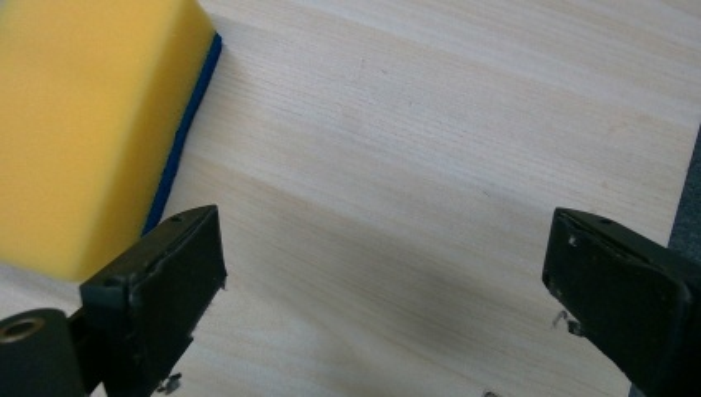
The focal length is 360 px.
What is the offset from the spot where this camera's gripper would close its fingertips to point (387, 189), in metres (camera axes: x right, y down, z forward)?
(0.007, -0.010, 0.035)

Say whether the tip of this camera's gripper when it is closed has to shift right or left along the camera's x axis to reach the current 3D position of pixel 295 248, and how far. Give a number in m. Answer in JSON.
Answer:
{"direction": "left", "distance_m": 0.031}

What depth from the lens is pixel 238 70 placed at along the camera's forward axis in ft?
0.530

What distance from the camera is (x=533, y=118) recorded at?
0.488ft

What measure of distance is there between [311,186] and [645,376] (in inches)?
4.55

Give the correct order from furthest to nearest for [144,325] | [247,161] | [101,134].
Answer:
[247,161]
[101,134]
[144,325]

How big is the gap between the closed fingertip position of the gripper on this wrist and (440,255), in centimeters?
4.2

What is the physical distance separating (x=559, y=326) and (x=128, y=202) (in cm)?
16.7

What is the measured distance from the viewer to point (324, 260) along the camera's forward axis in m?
0.143

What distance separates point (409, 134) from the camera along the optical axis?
151 millimetres

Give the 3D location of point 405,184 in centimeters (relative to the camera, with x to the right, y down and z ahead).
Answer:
(2.3, -0.6, 14.7)

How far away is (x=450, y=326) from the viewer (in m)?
0.136

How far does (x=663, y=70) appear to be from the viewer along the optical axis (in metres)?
0.149

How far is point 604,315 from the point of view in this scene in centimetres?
7.4

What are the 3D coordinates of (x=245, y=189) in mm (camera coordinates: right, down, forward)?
(-44, -4, 150)

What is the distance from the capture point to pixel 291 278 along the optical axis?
14.3cm

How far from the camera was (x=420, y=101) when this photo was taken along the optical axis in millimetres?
154

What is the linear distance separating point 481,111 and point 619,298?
0.324ft

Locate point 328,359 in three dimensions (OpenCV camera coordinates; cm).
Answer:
(-0.8, 6.1, 13.6)

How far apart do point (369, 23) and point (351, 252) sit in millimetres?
102

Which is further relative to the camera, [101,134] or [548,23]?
[548,23]

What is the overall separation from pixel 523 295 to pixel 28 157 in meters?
0.185

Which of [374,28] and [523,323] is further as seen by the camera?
[374,28]

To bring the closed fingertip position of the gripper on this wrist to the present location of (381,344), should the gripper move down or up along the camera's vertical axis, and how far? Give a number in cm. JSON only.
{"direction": "down", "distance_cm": 4.9}

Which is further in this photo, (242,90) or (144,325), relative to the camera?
(242,90)

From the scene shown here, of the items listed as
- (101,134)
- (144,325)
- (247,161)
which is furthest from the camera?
(247,161)

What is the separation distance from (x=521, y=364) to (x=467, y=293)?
3.1cm
